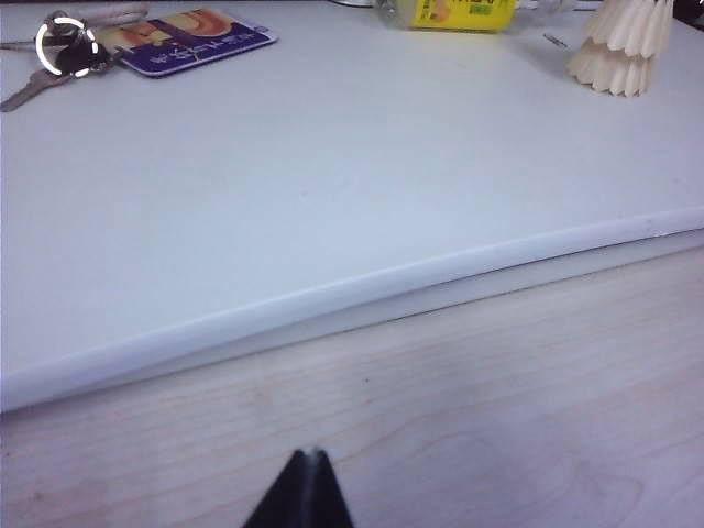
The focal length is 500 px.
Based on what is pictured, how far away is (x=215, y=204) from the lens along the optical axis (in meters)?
0.225

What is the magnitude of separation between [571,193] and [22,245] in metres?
0.256

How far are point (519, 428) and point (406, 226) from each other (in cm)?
10.7

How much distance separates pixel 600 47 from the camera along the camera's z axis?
0.356 metres

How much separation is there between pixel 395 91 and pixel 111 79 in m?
0.171

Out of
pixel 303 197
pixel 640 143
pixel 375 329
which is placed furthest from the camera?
pixel 640 143

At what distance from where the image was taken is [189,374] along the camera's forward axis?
0.748ft

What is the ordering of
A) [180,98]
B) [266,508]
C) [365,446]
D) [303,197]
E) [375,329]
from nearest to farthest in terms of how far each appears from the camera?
1. [266,508]
2. [365,446]
3. [303,197]
4. [375,329]
5. [180,98]

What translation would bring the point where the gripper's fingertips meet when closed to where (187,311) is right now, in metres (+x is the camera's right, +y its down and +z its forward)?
(-0.054, -0.021, 0.086)

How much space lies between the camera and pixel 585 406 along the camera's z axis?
0.797 ft

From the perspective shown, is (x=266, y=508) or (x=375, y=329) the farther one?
(x=375, y=329)

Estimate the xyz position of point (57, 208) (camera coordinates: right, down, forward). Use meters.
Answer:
(-0.127, -0.024, 0.210)

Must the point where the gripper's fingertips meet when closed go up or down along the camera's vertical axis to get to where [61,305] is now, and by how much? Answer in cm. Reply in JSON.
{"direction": "up", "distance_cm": 2.4}

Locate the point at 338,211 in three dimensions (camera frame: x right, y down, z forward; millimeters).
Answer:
(-11, -25, 233)

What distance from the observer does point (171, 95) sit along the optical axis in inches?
11.34

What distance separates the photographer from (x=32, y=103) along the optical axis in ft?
0.862

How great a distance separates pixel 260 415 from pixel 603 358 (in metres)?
0.179

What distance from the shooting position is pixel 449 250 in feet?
0.733

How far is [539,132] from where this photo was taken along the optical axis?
31.2cm

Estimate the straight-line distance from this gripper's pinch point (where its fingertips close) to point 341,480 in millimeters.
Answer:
120

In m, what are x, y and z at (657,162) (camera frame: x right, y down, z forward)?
(0.178, -0.062, 0.303)

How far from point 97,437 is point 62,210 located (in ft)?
0.310

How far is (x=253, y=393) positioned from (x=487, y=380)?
11.3 centimetres

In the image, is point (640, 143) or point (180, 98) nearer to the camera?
point (180, 98)

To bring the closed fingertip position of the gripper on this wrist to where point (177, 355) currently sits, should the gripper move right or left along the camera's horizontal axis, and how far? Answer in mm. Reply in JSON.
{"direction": "left", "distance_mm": 57}

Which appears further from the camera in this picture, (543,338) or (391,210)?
(543,338)

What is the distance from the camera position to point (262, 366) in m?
0.236
